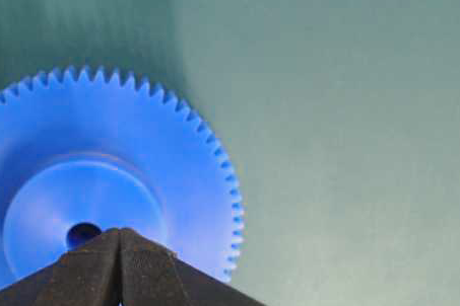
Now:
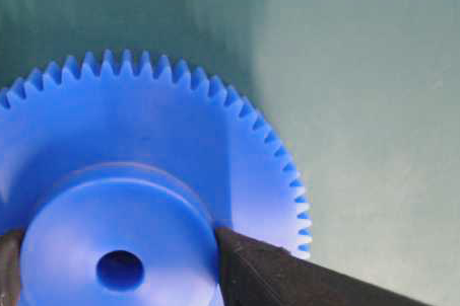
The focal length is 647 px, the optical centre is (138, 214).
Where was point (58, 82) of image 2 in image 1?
[32, 89]
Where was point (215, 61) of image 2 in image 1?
[157, 72]
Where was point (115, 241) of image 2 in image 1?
[81, 215]
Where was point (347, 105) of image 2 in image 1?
[267, 106]
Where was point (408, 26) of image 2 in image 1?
[310, 41]
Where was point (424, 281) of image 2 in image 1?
[348, 257]
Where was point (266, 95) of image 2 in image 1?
[200, 99]
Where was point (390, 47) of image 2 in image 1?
[297, 57]
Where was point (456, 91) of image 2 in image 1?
[355, 93]
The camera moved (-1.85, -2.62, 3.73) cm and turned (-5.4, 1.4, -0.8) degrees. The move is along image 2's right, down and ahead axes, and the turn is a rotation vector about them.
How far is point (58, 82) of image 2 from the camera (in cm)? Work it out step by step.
Same point in image 1: (32, 89)
Lens distortion: small
Without the rotation = (32, 89) rotated by (5.4, -1.4, 0.8) degrees = (15, 22)
Parallax in y = 22 - 82 = -60 px
Pixels from centre = 22 - 214 = -192 px
Depth = (focal length * move down - pixels from centre * move ahead) / parallax = (647 * (-2.62) - (-192) * 3.73) / (-60) = (-1695.14 - (-716.16)) / (-60) = -978.98 / (-60) = 16.3 cm
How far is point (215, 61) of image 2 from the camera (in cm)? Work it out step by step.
Same point in image 1: (157, 72)
Lens distortion: small
Without the rotation = (157, 72) rotated by (5.4, -1.4, 0.8) degrees = (144, 7)
Parallax in x = 144 - 215 = -71 px
Pixels from centre = 144 - 138 = 6 px
Depth = (focal length * move right - pixels from centre * move ahead) / parallax = (647 * (-1.85) - 6 * 3.73) / (-71) = (-1196.95 - 22.38) / (-71) = -1219.33 / (-71) = 17.2 cm
